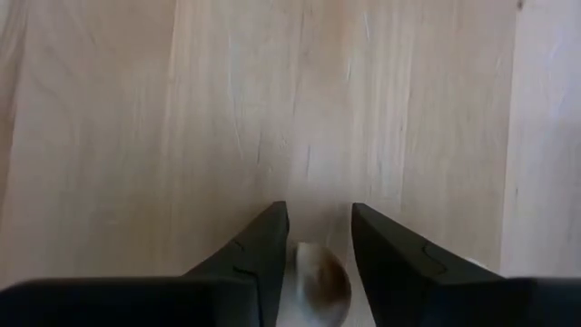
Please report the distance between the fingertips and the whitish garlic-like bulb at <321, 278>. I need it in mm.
The whitish garlic-like bulb at <321, 278> sits 23 mm from the gripper's fingertips.
